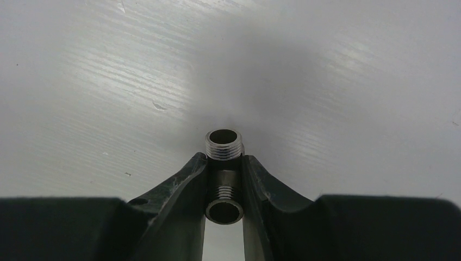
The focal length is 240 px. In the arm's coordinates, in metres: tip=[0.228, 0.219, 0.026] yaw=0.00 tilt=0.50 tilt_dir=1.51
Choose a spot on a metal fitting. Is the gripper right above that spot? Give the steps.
Metal fitting: at (223, 140)
Spot straight below the gripper: (224, 158)
Gap right in the image ≈ -0.001 m
Gap up in the image ≈ 0.016 m
Image right, in the arm's axes = (cos(yaw), sin(yaw)) = (cos(0.00), sin(0.00)) = (1.000, 0.000)
Image up, in the arm's axes = (-sin(yaw), cos(yaw)) = (0.000, 1.000)
Move = gap right × image right + gap up × image up = -0.001 × (1.000, 0.000) + 0.016 × (0.000, 1.000) = (-0.001, 0.016) m
Target = tip + move = (0.228, 0.219) + (-0.001, 0.016) = (0.227, 0.235) m
Length of the move = √((-0.001)² + 0.016²) = 0.016 m
Lined up (within 0.02 m)? 0.016 < 0.02, so yes
